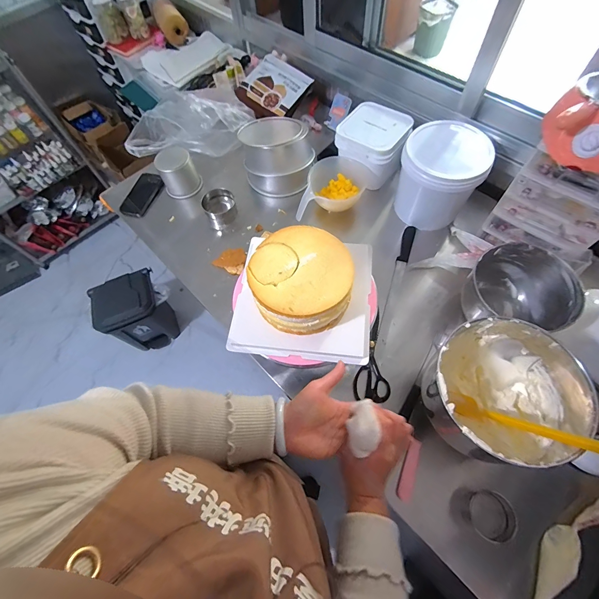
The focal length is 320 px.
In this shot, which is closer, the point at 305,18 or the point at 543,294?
the point at 543,294

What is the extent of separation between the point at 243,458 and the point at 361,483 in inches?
6.49

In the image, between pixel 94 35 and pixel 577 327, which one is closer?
pixel 577 327

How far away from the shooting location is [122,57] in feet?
4.409

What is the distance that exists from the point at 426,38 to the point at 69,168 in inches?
94.40

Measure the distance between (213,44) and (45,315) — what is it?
1504 millimetres

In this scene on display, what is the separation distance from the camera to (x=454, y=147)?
0.737 meters

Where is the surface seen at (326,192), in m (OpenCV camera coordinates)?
(0.076, -0.298, 0.888)

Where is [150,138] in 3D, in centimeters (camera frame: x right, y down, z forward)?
(-47.6, -51.6, 101.3)

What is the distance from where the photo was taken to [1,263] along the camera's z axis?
1715 millimetres

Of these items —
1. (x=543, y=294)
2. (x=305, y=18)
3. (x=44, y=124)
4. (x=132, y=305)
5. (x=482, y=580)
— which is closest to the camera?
(x=543, y=294)

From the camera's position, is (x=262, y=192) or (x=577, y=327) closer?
(x=577, y=327)

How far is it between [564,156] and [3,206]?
2.002 metres

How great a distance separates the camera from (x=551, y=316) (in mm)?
672

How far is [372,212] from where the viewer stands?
97.5cm

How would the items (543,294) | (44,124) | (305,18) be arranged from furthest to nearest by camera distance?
(44,124) > (305,18) > (543,294)

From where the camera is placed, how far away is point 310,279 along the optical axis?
0.555 meters

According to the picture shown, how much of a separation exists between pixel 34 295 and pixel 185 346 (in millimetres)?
891

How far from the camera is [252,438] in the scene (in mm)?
408

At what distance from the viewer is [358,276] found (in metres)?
0.643

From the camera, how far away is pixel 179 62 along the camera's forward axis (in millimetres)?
1256

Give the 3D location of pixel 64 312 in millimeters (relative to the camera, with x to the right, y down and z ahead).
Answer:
(-1190, 64, 1608)

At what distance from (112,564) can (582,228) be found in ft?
2.856
